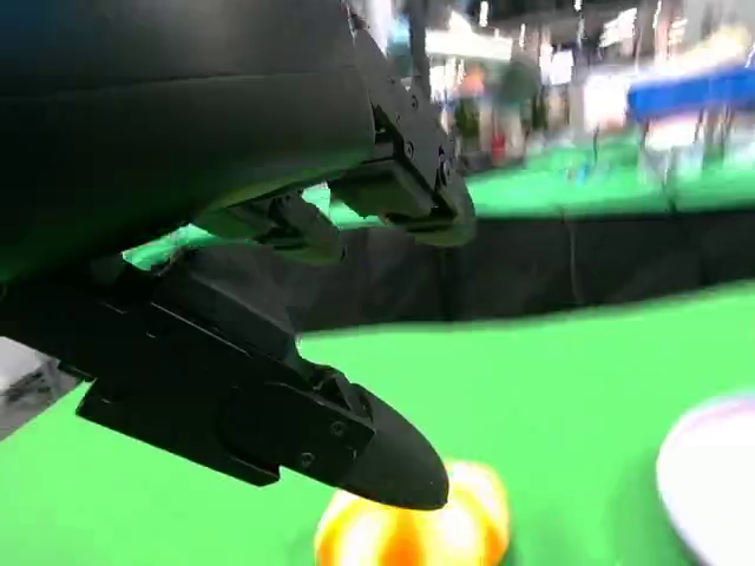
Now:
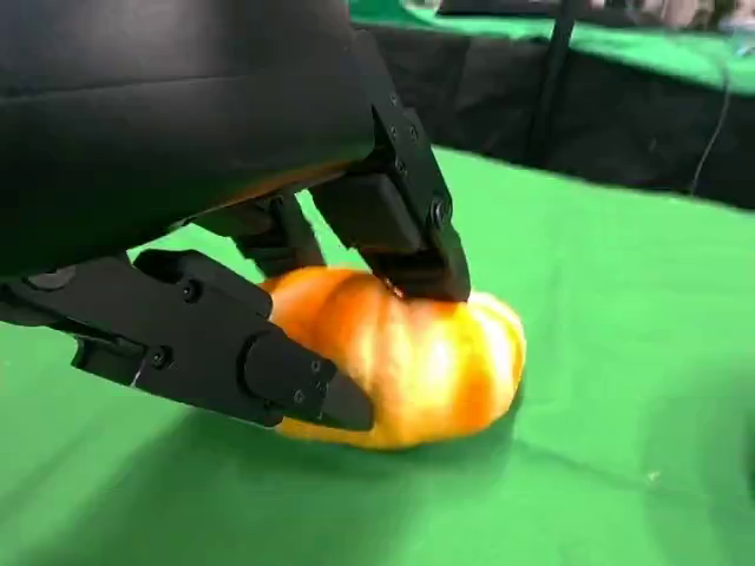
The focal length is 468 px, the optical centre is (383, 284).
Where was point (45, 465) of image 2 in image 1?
out of view
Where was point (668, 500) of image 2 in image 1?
out of view
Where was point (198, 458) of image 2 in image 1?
out of view
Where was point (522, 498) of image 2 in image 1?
out of view
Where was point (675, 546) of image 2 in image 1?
out of view
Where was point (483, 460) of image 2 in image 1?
out of view
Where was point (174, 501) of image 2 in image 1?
out of view
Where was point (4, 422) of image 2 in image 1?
out of view
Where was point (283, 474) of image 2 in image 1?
out of view
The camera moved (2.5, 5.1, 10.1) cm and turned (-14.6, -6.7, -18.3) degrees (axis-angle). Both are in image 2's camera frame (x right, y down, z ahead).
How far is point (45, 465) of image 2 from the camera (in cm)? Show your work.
Same point in image 1: out of view, so can't triangulate
Depth ≈ 14.7 cm
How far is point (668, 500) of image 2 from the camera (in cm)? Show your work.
Same point in image 1: out of view, so can't triangulate
Depth ≈ 15.1 cm
